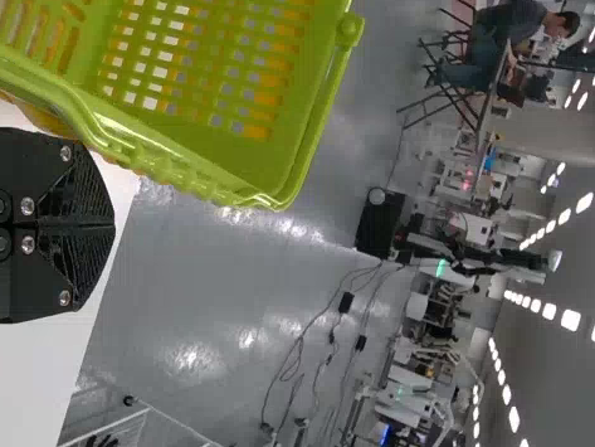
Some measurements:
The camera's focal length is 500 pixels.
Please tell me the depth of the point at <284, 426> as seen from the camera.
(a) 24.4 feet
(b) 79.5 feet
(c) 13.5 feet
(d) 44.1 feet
(c)
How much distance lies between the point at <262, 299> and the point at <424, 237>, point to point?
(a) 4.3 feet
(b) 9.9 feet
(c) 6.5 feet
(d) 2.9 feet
(c)
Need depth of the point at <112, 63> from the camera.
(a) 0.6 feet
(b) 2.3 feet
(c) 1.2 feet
(c)
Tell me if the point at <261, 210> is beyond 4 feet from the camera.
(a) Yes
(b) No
(a)
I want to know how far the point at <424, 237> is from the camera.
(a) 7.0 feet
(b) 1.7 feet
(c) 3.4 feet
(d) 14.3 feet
(d)
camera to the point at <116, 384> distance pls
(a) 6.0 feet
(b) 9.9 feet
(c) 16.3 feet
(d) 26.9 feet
(a)
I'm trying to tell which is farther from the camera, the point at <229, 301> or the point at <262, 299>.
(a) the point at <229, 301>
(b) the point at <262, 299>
(b)
